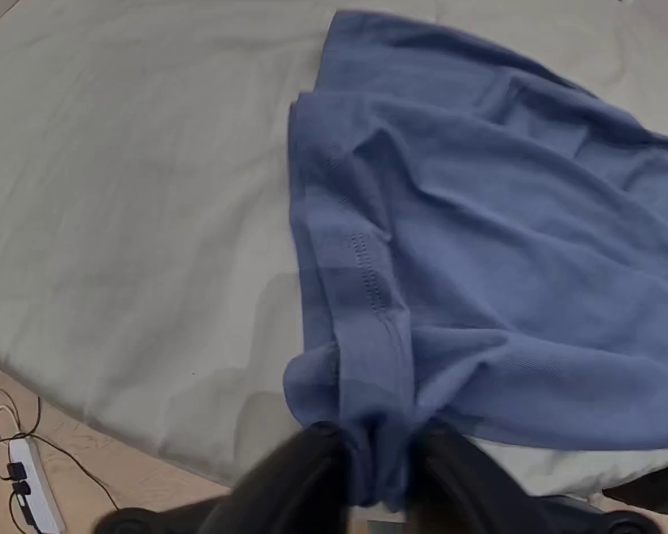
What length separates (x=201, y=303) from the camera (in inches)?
5.97

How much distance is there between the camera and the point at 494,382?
0.139 meters

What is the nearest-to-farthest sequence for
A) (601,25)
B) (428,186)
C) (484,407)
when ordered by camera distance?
(484,407)
(428,186)
(601,25)

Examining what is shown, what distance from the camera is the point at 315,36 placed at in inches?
7.79

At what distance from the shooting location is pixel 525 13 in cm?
25.4

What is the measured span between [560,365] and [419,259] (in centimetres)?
9.5

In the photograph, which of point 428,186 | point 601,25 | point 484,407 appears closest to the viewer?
point 484,407

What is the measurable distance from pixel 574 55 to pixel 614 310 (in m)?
0.287

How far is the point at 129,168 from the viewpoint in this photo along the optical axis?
15.8cm

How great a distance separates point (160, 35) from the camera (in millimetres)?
199

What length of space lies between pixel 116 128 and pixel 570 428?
1.071ft

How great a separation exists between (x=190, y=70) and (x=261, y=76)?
0.179 ft

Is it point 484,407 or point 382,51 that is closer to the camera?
point 484,407

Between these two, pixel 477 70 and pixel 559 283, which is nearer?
pixel 559 283

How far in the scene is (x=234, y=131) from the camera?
0.539ft

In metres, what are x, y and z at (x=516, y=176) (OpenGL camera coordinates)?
(0.116, 0.060, -0.180)

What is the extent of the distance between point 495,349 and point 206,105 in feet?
0.684

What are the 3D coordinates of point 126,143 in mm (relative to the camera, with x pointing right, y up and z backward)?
(-126, 72, -161)

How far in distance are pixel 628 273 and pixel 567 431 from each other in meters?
0.118

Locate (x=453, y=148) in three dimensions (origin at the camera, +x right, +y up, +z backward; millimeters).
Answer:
(72, 73, -179)

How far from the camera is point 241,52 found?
188 millimetres

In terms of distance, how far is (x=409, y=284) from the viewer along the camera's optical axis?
16.0 cm

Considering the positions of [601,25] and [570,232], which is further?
[601,25]
